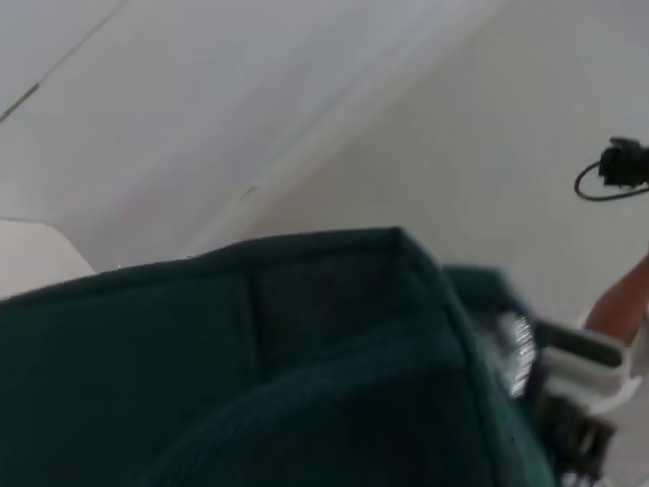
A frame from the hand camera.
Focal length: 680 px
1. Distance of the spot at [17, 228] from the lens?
69.4 centimeters
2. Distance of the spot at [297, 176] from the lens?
154.0 centimeters
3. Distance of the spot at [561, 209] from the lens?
160.9 centimeters
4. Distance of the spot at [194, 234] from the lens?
128.2 centimeters
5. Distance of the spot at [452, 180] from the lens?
162.4 centimeters
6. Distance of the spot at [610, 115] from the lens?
159.6 centimeters
